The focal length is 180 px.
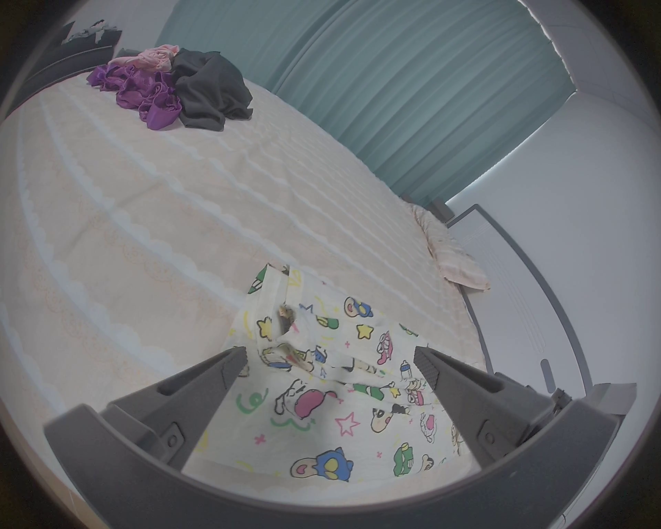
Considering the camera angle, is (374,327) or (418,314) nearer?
(374,327)

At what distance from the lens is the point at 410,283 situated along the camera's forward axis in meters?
0.44

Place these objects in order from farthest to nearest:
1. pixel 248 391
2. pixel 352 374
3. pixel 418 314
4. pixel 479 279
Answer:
pixel 479 279 → pixel 418 314 → pixel 352 374 → pixel 248 391

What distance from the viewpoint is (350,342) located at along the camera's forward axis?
20.9 cm

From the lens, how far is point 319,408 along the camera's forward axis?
0.12m

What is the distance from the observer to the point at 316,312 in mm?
201

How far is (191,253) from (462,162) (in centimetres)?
188.0

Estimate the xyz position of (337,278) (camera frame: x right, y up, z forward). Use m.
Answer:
(0.012, -0.020, 0.257)

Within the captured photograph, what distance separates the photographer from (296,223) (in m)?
0.27

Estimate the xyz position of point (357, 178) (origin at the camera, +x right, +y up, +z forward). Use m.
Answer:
(0.117, 0.364, 0.702)

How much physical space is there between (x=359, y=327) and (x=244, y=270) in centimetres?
15.1

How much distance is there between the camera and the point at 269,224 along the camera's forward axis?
0.23 metres

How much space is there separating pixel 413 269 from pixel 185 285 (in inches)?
21.15

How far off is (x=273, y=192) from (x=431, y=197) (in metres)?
1.68

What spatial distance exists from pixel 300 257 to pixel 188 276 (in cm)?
13.3

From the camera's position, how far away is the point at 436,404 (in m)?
0.23

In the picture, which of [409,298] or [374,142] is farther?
[374,142]

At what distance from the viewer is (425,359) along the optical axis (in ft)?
0.25

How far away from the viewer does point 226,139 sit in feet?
0.89

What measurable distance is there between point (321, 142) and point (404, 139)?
89.5 cm

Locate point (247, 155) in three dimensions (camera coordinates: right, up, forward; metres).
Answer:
(-0.153, 0.204, 0.283)

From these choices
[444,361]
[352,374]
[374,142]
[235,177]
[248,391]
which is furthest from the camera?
[374,142]

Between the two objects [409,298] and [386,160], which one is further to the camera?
[386,160]
